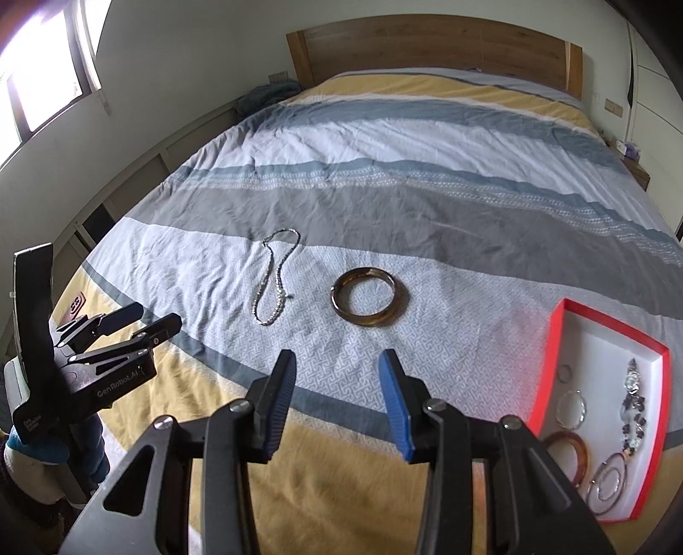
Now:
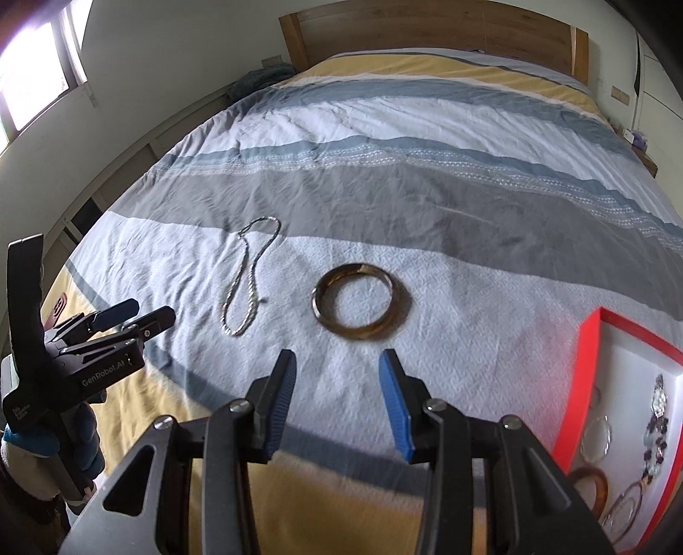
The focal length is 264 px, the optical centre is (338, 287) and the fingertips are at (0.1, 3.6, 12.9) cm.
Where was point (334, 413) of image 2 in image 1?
[350, 381]
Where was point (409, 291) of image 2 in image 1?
[407, 289]
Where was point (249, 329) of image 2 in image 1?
[278, 319]
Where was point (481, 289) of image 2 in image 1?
[466, 288]
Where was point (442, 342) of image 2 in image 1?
[434, 327]
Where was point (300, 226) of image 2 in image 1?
[317, 237]
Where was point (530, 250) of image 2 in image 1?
[508, 257]
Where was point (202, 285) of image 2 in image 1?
[233, 285]
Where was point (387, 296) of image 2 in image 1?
[391, 293]
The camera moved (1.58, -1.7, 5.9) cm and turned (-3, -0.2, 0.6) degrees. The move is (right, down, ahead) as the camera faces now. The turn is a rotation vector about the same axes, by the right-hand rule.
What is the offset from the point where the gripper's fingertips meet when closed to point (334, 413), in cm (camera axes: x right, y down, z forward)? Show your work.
In image 1: (350, 381)
Lens distortion: too large to triangulate
Depth by eye ~ 17.5 cm
Right of the camera ~ -0.3 cm
Down from the camera ~ 9.1 cm
From the fingertips = (right, down, depth) - fingertips = (-0.3, 9.1, 17.5) - (0.1, 3.6, 12.9) = (-0.4, 5.5, 4.6) cm
Between the fingers? no
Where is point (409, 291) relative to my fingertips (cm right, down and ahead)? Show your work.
In image 1: (407, 289)
Lens distortion: small
With the camera's turn undone = (407, 289) rotated by (3, 0.2, -0.6) degrees = (408, 274)
Disparity in y = 274 - 291 = -17 px
Pixels from centre = 274 - 287 = -13 px
Depth = (focal length * move down - pixels from centre * move ahead) / disparity = (264 * (-1.7) - (-13) * 5.9) / (-17) = (-448.8 - (-76.7)) / (-17) = -372.1 / (-17) = 21.9 cm
Right of the camera ~ 6.1 cm
Down from the camera ~ 0.3 cm
From the fingertips = (right, down, depth) - fingertips = (6.1, 0.3, 21.9) - (0.1, 3.6, 12.9) = (6.0, -3.3, 9.0) cm
Between the fingers? no
